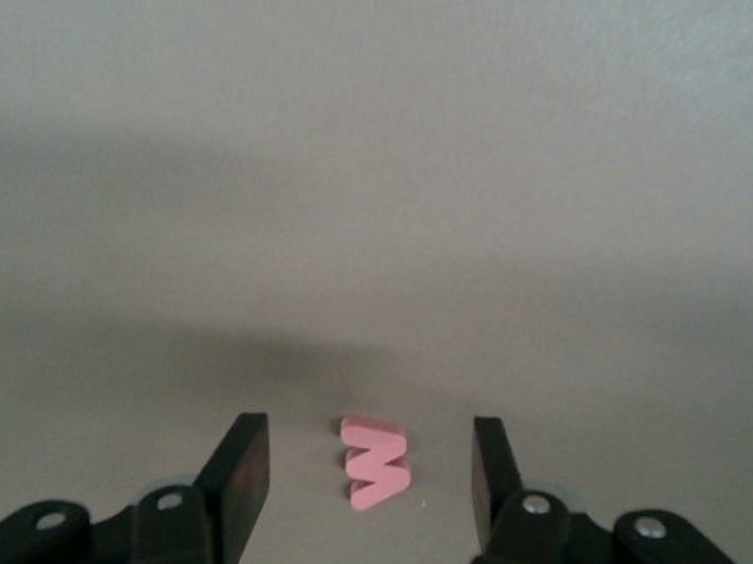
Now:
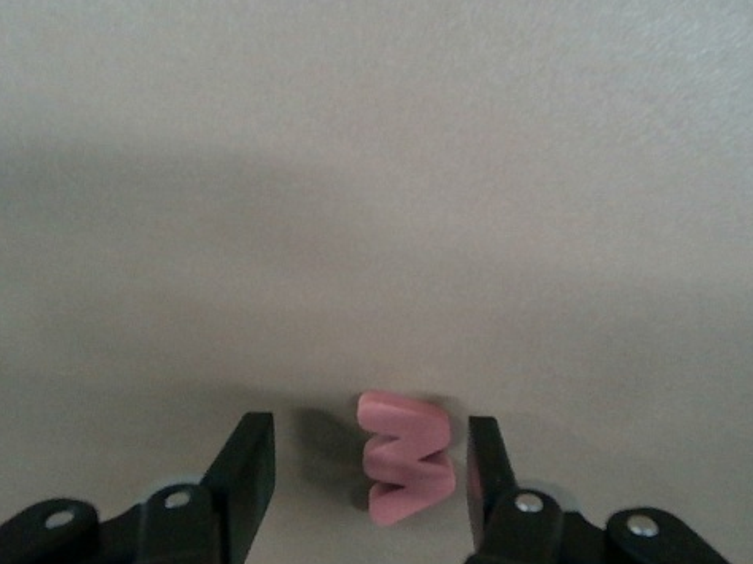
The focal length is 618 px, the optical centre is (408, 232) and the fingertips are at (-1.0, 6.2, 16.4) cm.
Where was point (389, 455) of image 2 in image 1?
[364, 460]
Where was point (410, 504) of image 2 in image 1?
[378, 495]
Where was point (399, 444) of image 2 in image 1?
[371, 452]
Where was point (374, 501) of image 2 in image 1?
[353, 494]
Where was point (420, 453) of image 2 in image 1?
[386, 459]
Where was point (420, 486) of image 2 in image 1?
[386, 482]
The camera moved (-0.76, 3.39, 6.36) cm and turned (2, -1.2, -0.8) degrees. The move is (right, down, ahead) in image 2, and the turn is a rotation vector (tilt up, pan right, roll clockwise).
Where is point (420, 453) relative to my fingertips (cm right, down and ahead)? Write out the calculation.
In image 1: (386, 459)
Lens distortion: small
With the camera's turn undone = (386, 459) rotated by (-2, 1.2, 0.8) degrees = (395, 483)
Parallax in y = 483 - 453 = 30 px
Pixels from centre = 483 - 232 = 251 px
Depth = (focal length * move down - pixels from centre * move ahead) / parallax = (618 * 3.39 - 251 * 6.36) / 30 = (2095.02 - 1596.36) / 30 = 498.66 / 30 = 16.6 cm
Right of the camera = (x - centre x) * depth / focal length = (420 - 408) * 16.6 / 618 = 0.3 cm
Down from the camera = (y - centre y) * depth / focal length = (453 - 232) * 16.6 / 618 = 5.9 cm
From the fingertips = (right, down, depth) - fingertips = (0.3, 5.9, 16.6) - (-1.0, 6.2, 16.4) = (1.3, -0.3, 0.2) cm
Between the fingers? yes
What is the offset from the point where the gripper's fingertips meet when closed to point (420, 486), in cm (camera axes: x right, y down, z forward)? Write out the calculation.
In image 1: (386, 482)
Lens distortion: small
With the camera's turn undone = (386, 482) rotated by (-2, 1.2, 0.8) degrees = (395, 507)
Parallax in x = 395 - 420 = -25 px
Pixels from centre = 395 - 408 = -13 px
Depth = (focal length * move right - pixels from centre * move ahead) / parallax = (618 * (-0.76) - (-13) * 6.36) / (-25) = (-469.68 - (-82.68)) / (-25) = -387 / (-25) = 15.5 cm
Right of the camera = (x - centre x) * depth / focal length = (420 - 408) * 15.5 / 618 = 0.3 cm
Down from the camera = (y - centre y) * depth / focal length = (486 - 232) * 15.5 / 618 = 6.4 cm
From the fingertips = (right, down, depth) - fingertips = (0.3, 6.4, 15.5) - (-1.0, 6.2, 16.4) = (1.3, 0.2, -0.9) cm
Between the fingers? yes
